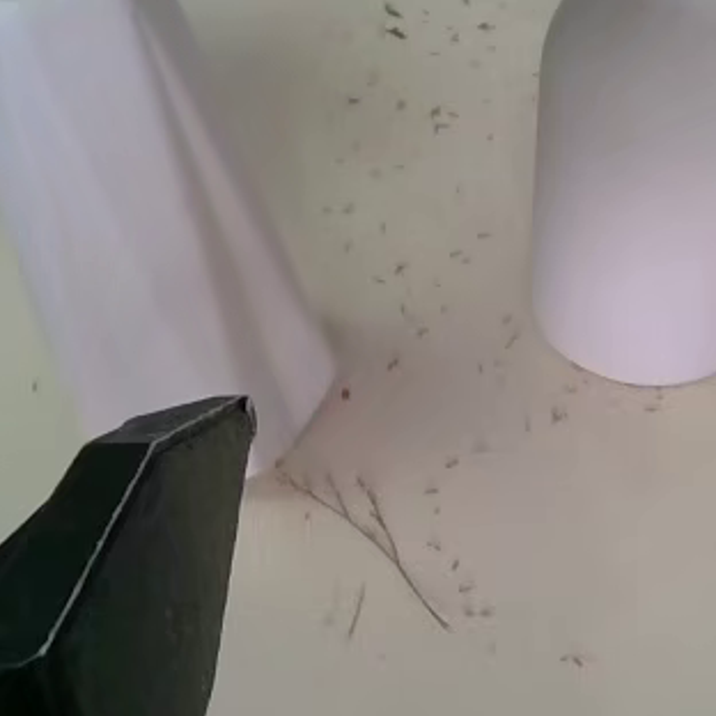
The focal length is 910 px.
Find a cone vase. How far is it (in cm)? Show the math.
Position in the image: (127, 177)
Edges: (17, 245), (235, 154)
Size in pixels = sqrt((235 - 17)^2 + (245 - 154)^2) = 236 px
Physical size: about 5.4 cm
Distance from the camera = focal length * physical size / size in pixels = 910 * 5.4 / 236 = 20.8 cm
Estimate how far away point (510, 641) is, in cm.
24.1
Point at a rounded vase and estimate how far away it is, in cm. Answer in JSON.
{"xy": [675, 177], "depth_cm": 23.3}
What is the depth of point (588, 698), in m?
0.230
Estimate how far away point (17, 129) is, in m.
0.185
